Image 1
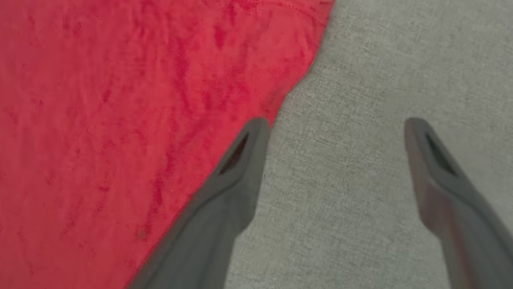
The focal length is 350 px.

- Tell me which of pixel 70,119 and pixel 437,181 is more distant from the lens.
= pixel 70,119
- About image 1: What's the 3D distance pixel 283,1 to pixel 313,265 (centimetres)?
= 16.5
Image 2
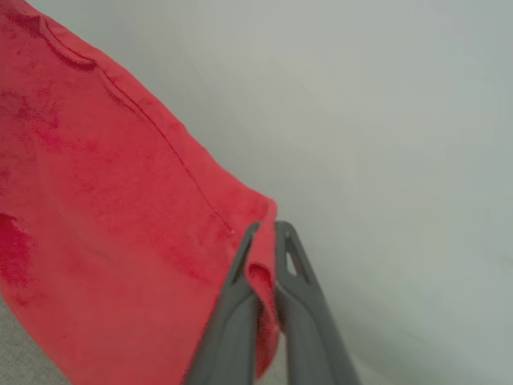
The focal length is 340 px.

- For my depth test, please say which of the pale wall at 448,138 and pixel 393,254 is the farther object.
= pixel 393,254
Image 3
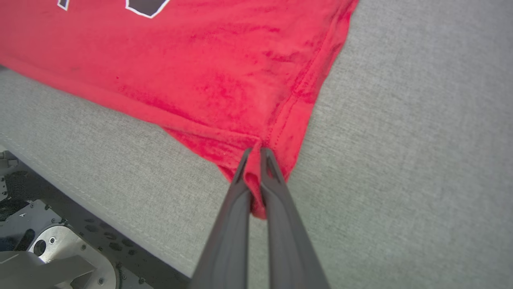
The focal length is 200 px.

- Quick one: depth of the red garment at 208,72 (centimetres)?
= 14.4
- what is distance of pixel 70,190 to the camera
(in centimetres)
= 14.4
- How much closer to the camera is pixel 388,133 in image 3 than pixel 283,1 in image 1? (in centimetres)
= 8.0
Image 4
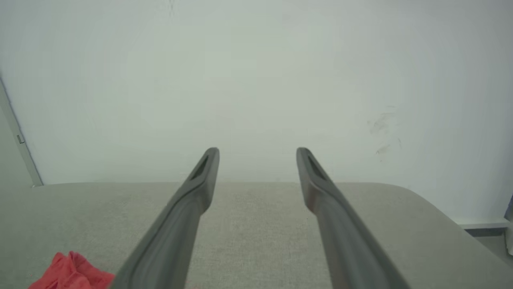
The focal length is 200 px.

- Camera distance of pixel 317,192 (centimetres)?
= 8.0
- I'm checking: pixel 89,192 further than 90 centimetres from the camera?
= nope
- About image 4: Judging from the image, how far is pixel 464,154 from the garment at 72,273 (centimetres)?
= 99.8
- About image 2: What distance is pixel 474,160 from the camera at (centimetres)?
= 27.4
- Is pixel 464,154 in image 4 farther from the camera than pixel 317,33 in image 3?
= yep
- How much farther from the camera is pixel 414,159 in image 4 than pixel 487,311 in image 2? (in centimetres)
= 29.9
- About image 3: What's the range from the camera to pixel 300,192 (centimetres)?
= 12.8
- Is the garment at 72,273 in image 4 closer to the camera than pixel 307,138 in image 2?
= yep
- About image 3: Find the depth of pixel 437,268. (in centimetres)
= 11.7
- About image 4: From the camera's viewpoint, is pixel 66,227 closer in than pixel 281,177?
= yep
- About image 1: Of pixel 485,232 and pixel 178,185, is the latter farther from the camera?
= yep
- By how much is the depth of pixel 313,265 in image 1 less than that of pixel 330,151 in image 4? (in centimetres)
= 44.5
